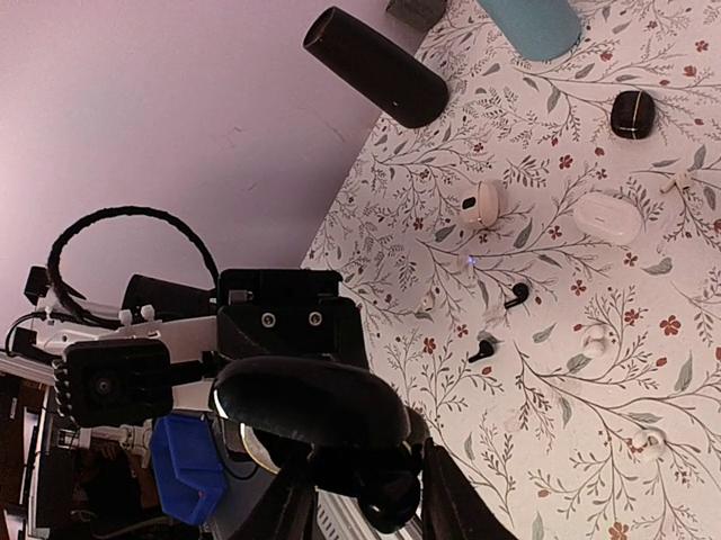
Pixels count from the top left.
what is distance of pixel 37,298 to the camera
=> Its depth is about 28.6 cm.
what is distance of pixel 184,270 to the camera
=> Its depth is about 66.9 cm.
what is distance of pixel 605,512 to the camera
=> Its depth is about 21.8 cm.
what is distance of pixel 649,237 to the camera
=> Its depth is about 26.4 cm.
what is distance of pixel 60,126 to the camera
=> Its depth is about 46.6 cm.
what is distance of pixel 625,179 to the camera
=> Its depth is about 29.3 cm.
